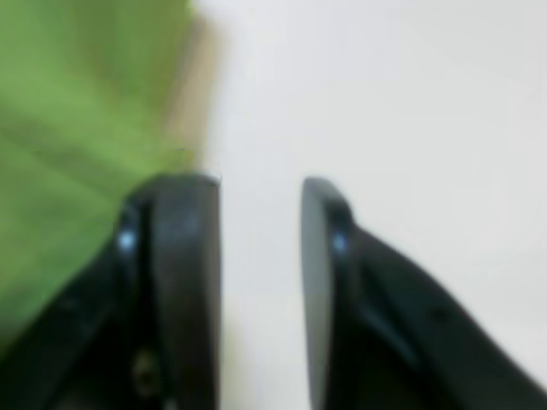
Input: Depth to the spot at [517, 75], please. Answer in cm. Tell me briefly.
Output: That's 19.9 centimetres.
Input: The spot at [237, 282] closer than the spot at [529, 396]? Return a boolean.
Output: false
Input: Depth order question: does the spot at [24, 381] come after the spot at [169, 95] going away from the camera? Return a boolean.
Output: false
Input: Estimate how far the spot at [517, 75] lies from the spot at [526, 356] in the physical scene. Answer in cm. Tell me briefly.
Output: Around 8.7 centimetres, point to point.
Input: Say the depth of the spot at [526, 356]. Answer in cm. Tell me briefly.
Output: It's 17.5 centimetres away.
